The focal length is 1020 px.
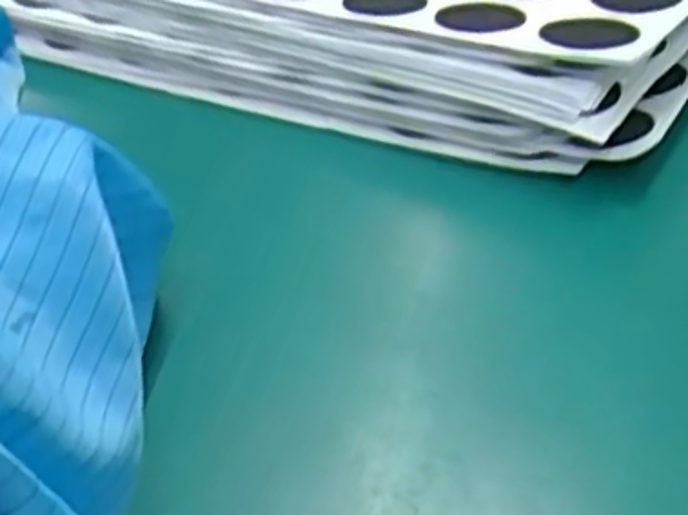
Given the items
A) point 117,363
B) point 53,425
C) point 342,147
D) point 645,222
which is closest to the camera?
point 53,425

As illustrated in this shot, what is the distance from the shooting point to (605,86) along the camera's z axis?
340 mm

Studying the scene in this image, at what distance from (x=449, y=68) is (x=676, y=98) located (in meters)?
0.080

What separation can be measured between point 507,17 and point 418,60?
32mm

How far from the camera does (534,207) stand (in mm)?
347

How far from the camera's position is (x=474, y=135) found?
351 millimetres

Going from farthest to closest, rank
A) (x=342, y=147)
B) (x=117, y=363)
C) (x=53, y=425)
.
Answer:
1. (x=342, y=147)
2. (x=117, y=363)
3. (x=53, y=425)

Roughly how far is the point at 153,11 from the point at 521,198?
162 millimetres

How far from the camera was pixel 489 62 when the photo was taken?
1.124ft

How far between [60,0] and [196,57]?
0.072m

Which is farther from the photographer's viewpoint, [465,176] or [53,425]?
[465,176]

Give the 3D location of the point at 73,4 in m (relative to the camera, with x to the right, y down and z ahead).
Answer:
(-0.110, -0.104, 0.414)

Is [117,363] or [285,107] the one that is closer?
[117,363]

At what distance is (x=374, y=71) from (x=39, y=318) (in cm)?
19.2

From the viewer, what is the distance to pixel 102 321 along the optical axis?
0.675 feet

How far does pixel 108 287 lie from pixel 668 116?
0.220m

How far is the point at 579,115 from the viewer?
0.337 meters

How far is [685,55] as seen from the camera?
0.377m

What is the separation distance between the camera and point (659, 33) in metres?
0.359

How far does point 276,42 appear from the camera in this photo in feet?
1.241

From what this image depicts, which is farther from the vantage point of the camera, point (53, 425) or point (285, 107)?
point (285, 107)

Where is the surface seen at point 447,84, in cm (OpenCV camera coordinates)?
(3.3, -5.7, 35.1)

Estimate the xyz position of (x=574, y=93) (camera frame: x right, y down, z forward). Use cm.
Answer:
(7.1, -5.1, 33.7)
